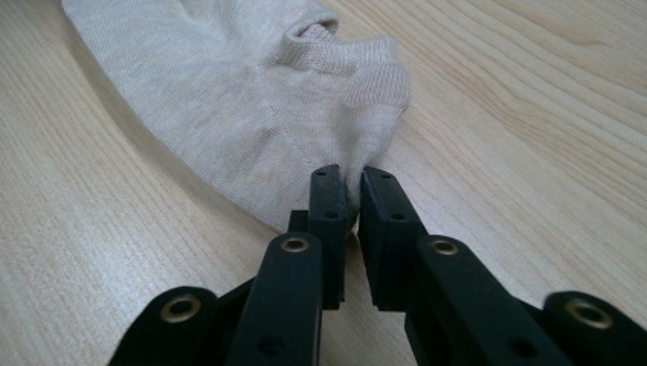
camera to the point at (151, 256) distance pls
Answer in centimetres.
~10.7 centimetres
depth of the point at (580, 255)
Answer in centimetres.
~11.5 centimetres
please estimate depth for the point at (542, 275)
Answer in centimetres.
~11.1 centimetres
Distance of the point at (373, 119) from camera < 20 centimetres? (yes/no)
yes
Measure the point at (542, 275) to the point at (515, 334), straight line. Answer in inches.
~3.1 inches
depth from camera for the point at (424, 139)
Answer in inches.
~5.2 inches
